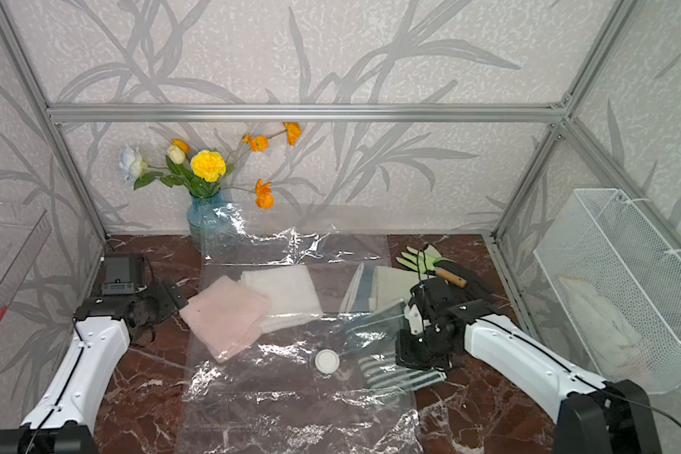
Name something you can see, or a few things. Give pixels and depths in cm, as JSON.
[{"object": "white cloth in basket", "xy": [617, 348], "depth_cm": 75.1}]
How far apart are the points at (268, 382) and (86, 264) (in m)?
0.652
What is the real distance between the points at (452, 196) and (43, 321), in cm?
111.9
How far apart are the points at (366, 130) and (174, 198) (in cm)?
55.4
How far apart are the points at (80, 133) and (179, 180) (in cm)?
26.8
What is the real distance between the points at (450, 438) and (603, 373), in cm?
30.3
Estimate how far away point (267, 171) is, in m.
1.117
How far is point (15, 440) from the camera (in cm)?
41.6
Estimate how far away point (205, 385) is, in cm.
91.6
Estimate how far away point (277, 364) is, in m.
0.943
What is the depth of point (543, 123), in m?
0.998
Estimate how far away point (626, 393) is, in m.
0.452
